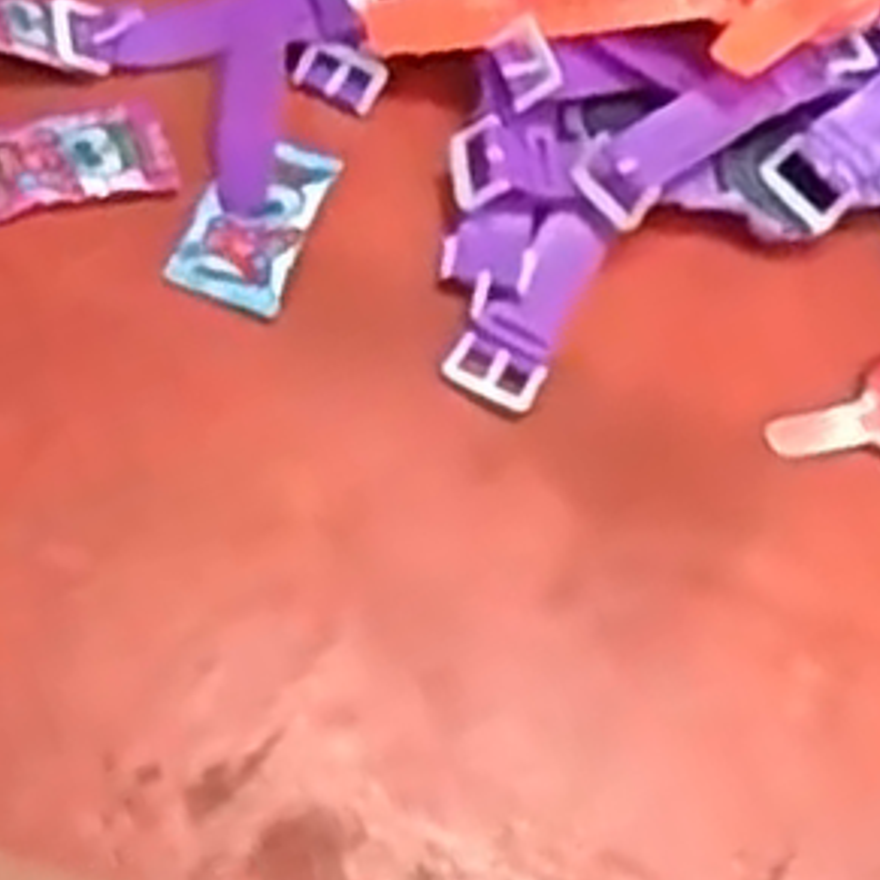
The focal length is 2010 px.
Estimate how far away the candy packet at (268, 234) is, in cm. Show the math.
Edge pixels: (285, 140), (213, 304)
Real size ≈ 4.7 cm
Size in pixels = sqrt((285 - 213)^2 + (304 - 140)^2) = 179 px
Distance = focal length * real size / size in pixels = 2010 * 4.7 / 179 = 52.8 cm
